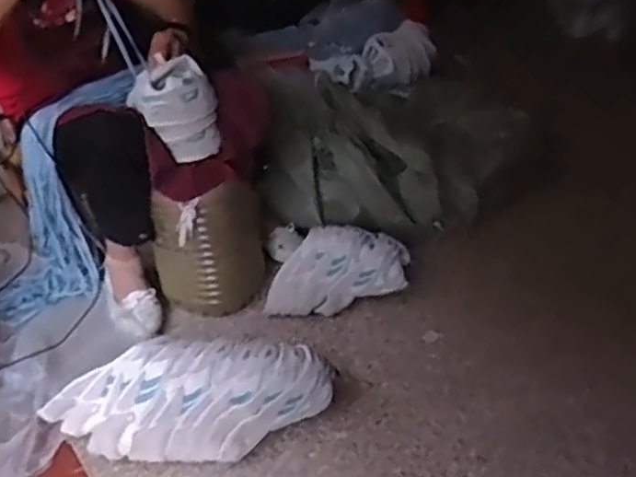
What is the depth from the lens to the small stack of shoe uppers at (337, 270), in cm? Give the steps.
Opposite edges: (271, 284), (408, 284)
Actual span parallel to the image plane: about 27.9 cm
Apparent span = 408 - 271 = 137 px
Focal length: about 710 px
Depth = focal length * actual span / apparent span = 710 * 27.9 / 137 = 144.6 cm
